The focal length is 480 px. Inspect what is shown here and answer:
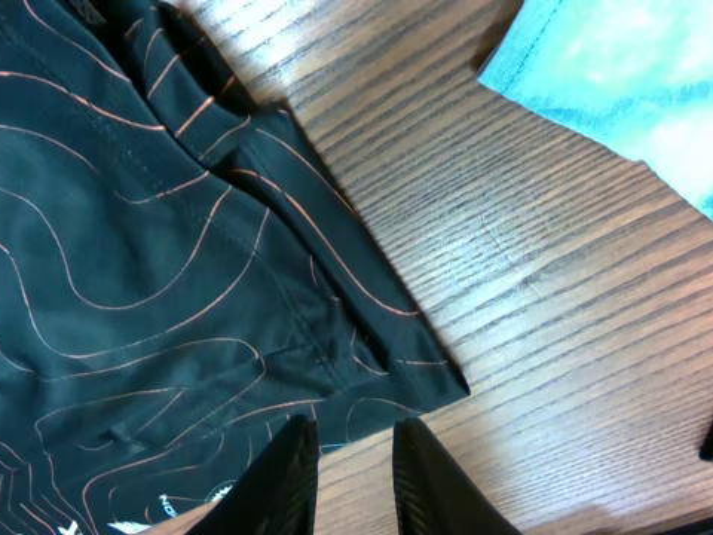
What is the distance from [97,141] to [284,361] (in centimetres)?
10.3

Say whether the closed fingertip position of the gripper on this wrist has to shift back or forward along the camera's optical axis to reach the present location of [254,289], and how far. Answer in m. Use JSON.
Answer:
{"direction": "forward", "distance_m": 0.081}

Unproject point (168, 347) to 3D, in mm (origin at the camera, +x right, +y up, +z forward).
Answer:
(-74, -31, 190)

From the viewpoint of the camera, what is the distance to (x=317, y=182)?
157mm

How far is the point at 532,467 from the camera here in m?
0.236

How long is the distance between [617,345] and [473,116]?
0.116 meters

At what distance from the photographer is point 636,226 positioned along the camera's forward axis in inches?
6.67

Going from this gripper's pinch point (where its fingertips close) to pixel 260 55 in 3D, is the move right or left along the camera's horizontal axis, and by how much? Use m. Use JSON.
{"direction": "left", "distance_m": 0.027}

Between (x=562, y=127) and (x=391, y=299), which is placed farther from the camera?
(x=391, y=299)

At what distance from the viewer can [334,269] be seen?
0.174 m

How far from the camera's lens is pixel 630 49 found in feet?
0.445

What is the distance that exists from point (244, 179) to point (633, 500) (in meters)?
0.255

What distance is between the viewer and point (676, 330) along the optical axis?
0.636 feet

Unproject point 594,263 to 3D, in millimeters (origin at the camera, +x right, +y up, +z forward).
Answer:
(88, 1, 177)

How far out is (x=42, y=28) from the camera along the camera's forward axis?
0.131m

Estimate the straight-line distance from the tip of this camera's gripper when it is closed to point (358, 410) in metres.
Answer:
0.118

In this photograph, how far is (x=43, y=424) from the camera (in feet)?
0.687

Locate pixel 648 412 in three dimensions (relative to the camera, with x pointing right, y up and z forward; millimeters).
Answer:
(132, -66, 217)

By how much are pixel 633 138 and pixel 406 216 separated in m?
0.074

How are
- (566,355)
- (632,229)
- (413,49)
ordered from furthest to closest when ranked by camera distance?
(566,355)
(632,229)
(413,49)

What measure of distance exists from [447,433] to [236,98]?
0.553 feet

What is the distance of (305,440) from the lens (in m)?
0.085

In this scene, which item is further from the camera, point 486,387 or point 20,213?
point 486,387

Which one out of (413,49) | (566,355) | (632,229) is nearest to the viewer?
(413,49)

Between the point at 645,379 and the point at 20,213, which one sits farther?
the point at 645,379

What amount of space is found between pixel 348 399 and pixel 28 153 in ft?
0.478

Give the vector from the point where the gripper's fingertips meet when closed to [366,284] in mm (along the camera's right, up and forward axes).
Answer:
(4, 28, 83)
